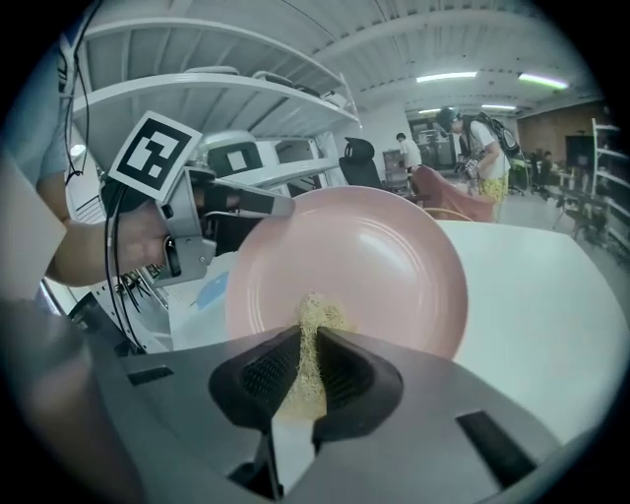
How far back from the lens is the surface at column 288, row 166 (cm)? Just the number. 56.6
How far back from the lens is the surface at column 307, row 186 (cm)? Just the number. 411.5
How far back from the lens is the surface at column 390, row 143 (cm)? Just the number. 347.3
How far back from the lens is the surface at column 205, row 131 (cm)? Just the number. 59.8
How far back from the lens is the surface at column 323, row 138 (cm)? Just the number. 146.5
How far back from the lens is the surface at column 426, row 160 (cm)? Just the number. 364.7
